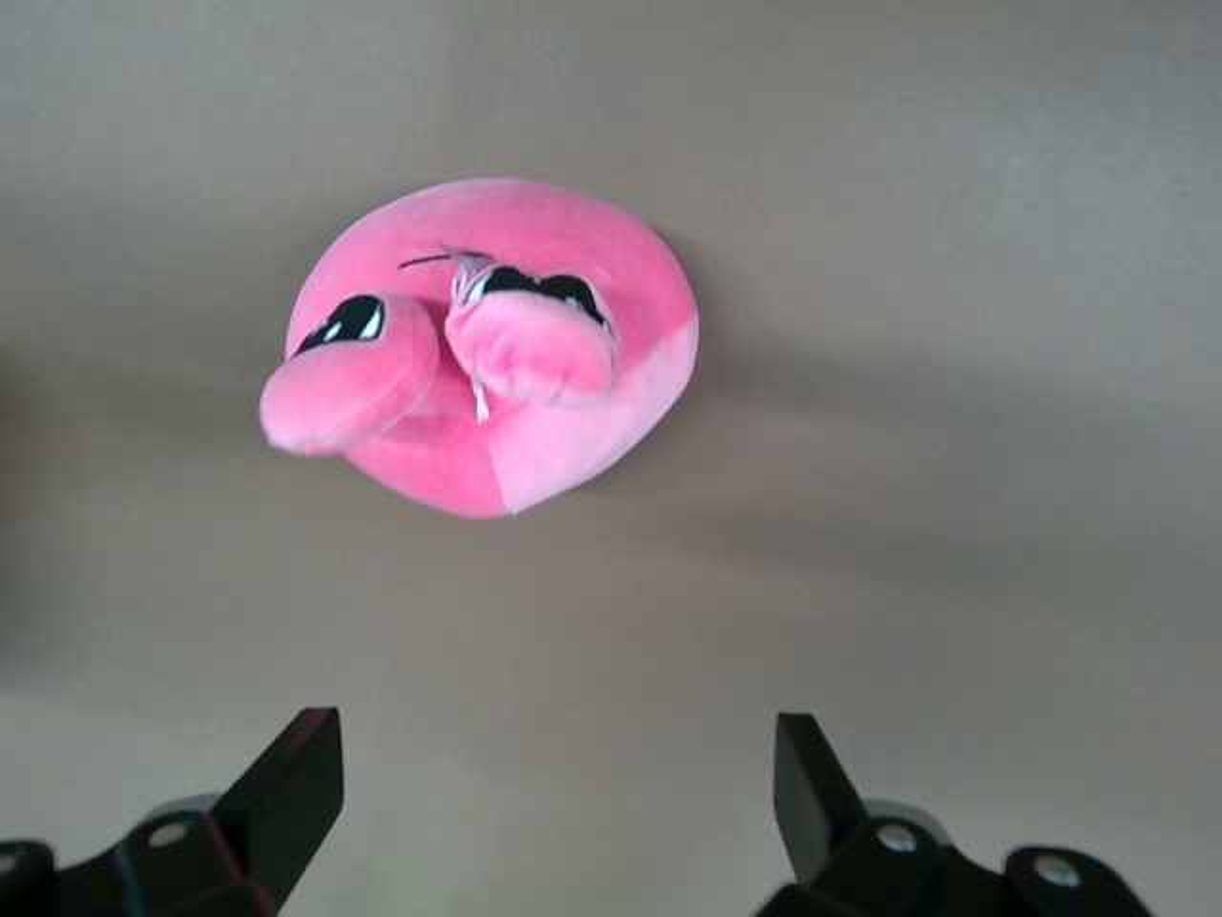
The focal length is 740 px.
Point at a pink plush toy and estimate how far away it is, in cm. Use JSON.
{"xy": [489, 342], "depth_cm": 22.1}
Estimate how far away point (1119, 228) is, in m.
0.386
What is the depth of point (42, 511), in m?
0.450
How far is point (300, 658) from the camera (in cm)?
48.7
